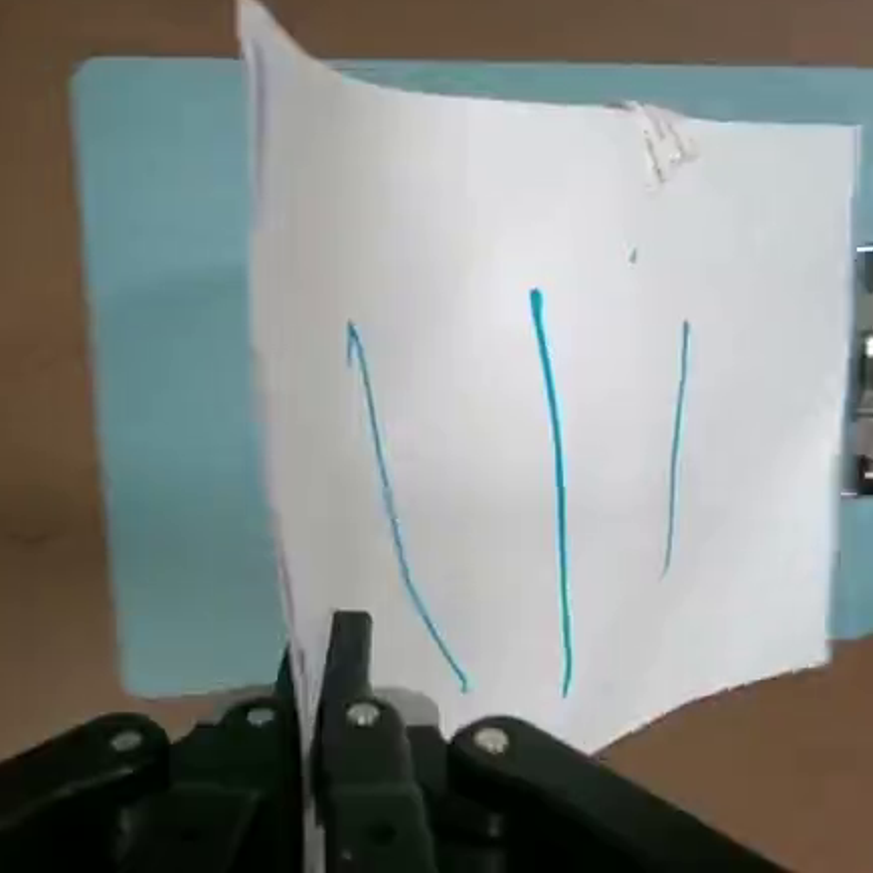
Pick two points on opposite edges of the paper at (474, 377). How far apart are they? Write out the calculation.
Actual size ≈ 22.3 cm
Opposite edges: (255, 363), (841, 401)
Size in pixels = sqrt((841 - 255)^2 + (401 - 363)^2) = 587 px
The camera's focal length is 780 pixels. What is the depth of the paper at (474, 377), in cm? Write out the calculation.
Distance = focal length * actual size / size in pixels = 780 * 22.3 / 587 = 29.6 cm
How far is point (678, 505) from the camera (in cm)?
29.5
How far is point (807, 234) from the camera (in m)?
0.282
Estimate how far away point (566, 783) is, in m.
0.094
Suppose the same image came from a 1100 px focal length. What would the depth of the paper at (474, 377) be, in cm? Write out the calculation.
Distance = focal length * actual size / size in pixels = 1100 * 22.3 / 587 = 41.8 cm
